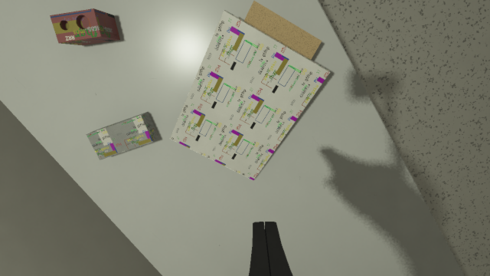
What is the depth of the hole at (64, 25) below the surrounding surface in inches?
approx. 0.4 inches
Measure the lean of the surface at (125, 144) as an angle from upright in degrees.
approx. 90°
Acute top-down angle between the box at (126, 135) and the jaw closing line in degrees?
approx. 18°
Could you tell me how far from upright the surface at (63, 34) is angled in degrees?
approx. 90°
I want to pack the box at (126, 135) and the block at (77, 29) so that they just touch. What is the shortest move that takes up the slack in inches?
approx. 4.5 inches
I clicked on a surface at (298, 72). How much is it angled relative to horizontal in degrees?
approx. 14°
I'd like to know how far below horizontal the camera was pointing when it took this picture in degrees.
approx. 73°
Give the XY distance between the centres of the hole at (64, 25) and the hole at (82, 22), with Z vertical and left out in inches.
approx. 1.0 inches
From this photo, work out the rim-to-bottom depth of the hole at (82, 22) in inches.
approx. 0.4 inches
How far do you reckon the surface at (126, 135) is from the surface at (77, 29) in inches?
approx. 6.2 inches
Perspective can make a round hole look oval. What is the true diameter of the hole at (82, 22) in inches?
approx. 0.7 inches
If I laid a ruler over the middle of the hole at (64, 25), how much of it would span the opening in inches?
approx. 0.5 inches
